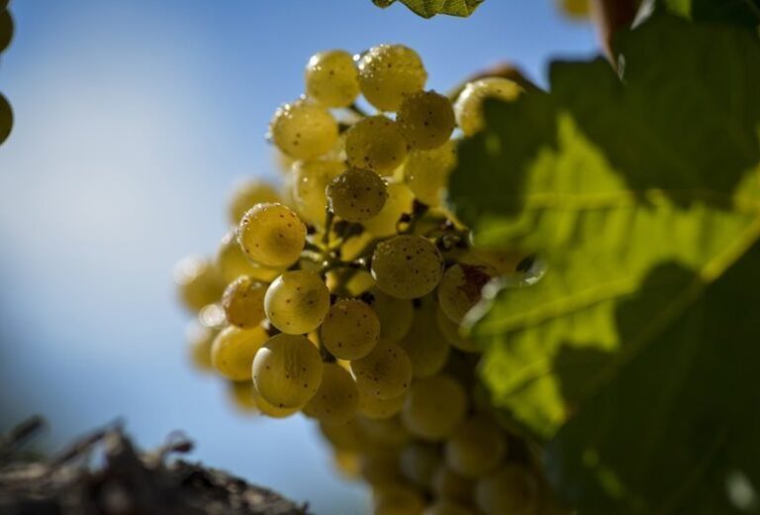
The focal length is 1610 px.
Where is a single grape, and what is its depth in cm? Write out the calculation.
Position in the image: (287, 370)
Edge pixels: (281, 407), (293, 335)
Size in pixels = √((293 − 281)² + (407 − 335)²) = 73 px
True size ≈ 1.3 cm
Depth = focal length × true size / size in pixels = 1610 × 1.3 / 73 = 28.7 cm
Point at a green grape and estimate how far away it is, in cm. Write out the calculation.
Position in the image: (426, 342)
Edge pixels: (423, 299), (427, 376)
Size in pixels = √((427 − 423)² + (376 − 299)²) = 77 px
True size ≈ 1.5 cm
Depth = focal length × true size / size in pixels = 1610 × 1.5 / 77 = 31.4 cm
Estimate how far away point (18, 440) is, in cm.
26.5
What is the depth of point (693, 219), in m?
0.253
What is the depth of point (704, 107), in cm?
25.1
